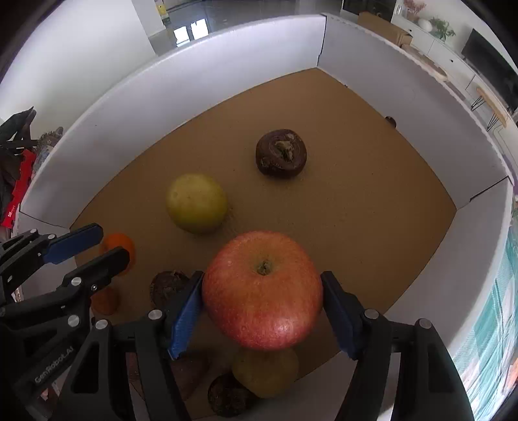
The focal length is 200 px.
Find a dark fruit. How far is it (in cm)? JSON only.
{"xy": [281, 154], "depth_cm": 16.3}
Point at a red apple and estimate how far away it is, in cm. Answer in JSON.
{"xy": [261, 287], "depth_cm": 8.8}
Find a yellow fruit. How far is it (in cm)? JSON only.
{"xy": [267, 373], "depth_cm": 10.4}
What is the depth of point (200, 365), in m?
0.136
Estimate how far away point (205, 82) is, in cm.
16.2
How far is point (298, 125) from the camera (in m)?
0.201
